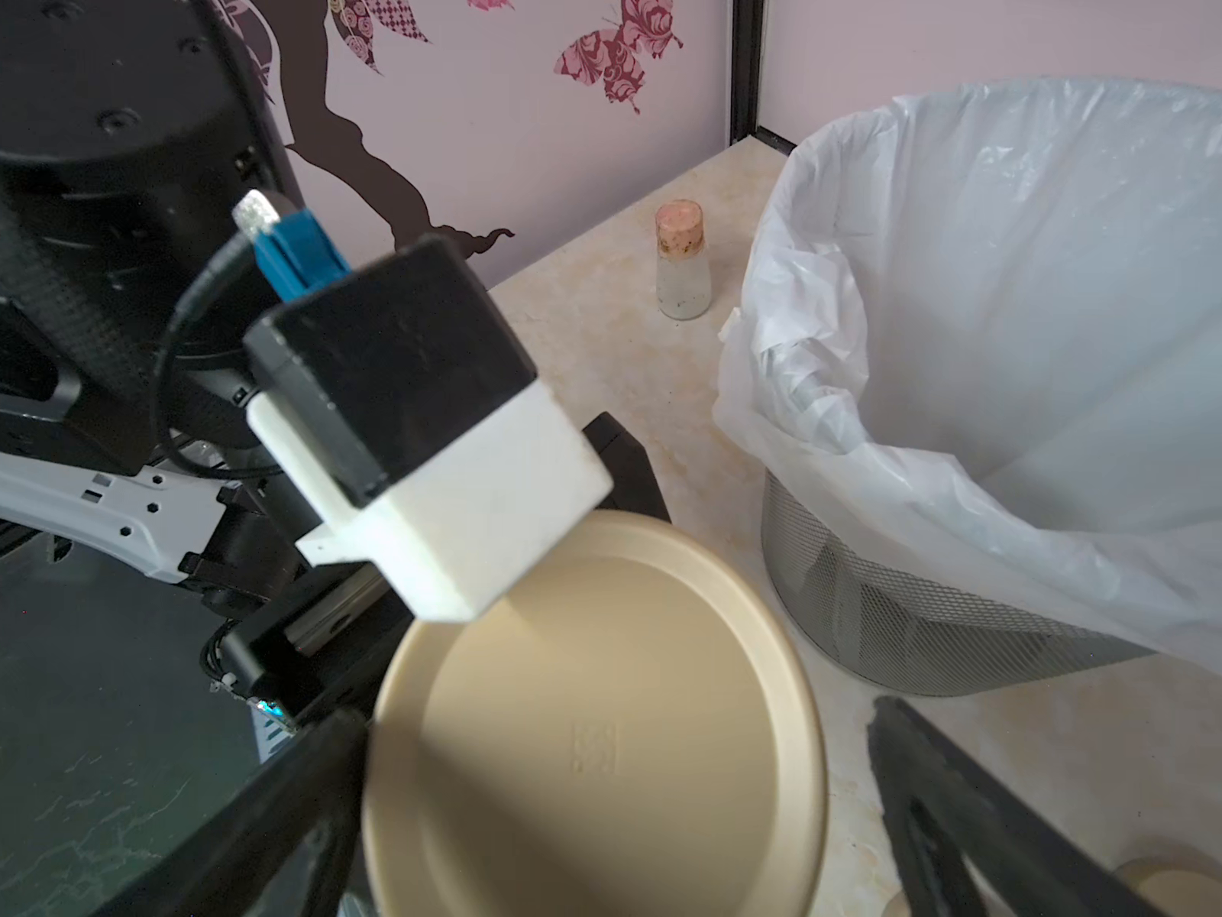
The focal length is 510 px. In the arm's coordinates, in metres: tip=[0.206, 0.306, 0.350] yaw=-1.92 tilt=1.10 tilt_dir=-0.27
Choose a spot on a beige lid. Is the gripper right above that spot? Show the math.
Beige lid: pixel (593, 793)
Going straight down, the gripper lands at: (622, 734)
Offset right in the image ~ -0.004 m
Offset up in the image ~ -0.009 m
Image right, in the arm's axes = (cos(yaw), sin(yaw)) = (cos(-1.92), sin(-1.92)) = (-0.342, -0.940)
Image up, in the arm's axes = (-sin(yaw), cos(yaw)) = (0.940, -0.342)
Move = offset right * image right + offset up * image up = -0.004 * (-0.342, -0.940) + (-0.009) * (0.940, -0.342) = (-0.007, 0.007) m
Goal = tip + move = (0.206, 0.306) + (-0.007, 0.007) = (0.199, 0.313) m
Length of the move = sqrt((-0.007)**2 + 0.007**2) = 0.010 m
Lined up (within 0.02 m)? 0.010 < 0.02, so yes
